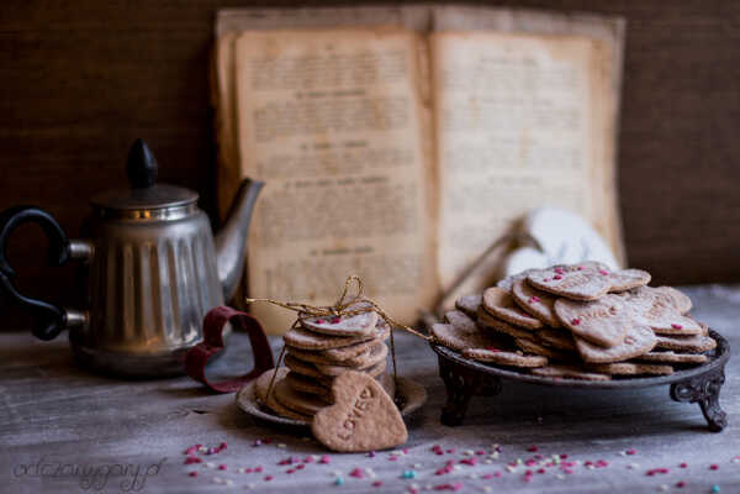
Question: Which is at a greater distance from the camera, the teapot lid at pixel x=143, y=185 or the pile of cookie at pixel x=577, y=324?
Answer: the teapot lid

Question: Please estimate the real-world length of the ornate metal tray at pixel x=493, y=379, taking its longest visible dimension. Measure in millimeters.
Answer: about 168mm

Question: is the heart-shaped cookie at pixel x=359, y=416 over 100mm wide
(yes/no)
Answer: no

